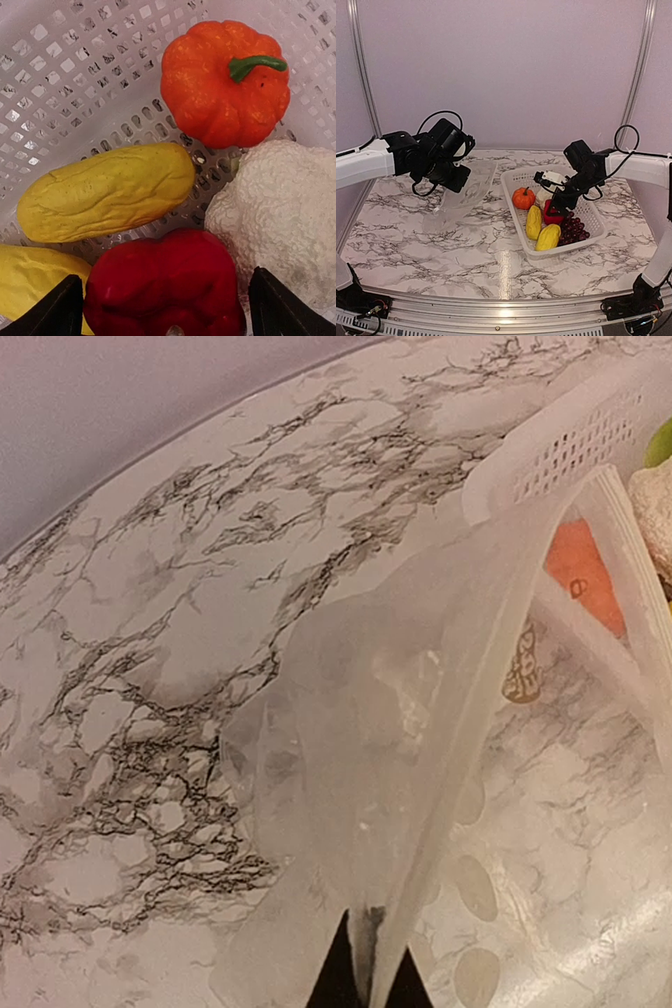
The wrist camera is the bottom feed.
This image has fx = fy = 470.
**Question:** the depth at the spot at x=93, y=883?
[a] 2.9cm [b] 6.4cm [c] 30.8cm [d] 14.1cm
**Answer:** c

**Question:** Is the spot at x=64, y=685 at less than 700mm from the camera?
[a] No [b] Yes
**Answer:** b

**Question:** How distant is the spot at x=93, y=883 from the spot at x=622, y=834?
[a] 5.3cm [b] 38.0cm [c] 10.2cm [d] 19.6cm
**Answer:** b

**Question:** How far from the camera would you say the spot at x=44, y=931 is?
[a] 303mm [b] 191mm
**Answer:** a

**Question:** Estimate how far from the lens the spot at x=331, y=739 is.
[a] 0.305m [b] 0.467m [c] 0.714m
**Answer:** a

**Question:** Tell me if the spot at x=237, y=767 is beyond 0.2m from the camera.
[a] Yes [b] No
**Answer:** a

